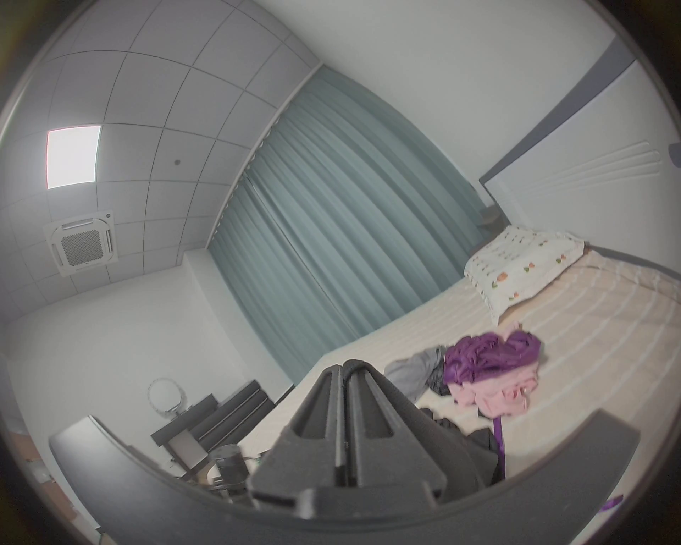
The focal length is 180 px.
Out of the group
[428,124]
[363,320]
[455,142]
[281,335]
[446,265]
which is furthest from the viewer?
[281,335]

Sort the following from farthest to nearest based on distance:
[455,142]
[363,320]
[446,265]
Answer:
[363,320]
[446,265]
[455,142]

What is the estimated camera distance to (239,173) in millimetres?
2114

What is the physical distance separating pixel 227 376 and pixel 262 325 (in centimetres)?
100.7

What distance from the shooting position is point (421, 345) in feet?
2.610

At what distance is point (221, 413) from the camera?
1.744 m

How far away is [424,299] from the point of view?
1559 mm

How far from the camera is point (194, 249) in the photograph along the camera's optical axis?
2.702 meters

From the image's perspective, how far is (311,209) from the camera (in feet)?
6.009

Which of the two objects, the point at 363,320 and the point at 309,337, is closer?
the point at 363,320

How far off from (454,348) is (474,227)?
123.5 cm

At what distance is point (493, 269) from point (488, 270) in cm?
3.2

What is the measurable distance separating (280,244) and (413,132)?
5.876 feet

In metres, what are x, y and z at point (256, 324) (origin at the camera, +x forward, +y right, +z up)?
(2.690, -1.308, -0.812)

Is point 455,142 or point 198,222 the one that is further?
point 198,222

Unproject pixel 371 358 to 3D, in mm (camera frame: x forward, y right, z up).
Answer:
(1027, 190, -509)

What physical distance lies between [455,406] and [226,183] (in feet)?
9.889

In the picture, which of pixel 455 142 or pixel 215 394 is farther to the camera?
pixel 215 394

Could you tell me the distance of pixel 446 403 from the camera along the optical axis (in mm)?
408

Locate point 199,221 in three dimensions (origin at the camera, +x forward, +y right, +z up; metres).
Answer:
(2.304, -2.128, 0.768)

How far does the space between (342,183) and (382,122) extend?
0.670 metres

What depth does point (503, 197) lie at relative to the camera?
0.768 m

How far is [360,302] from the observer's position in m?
1.837
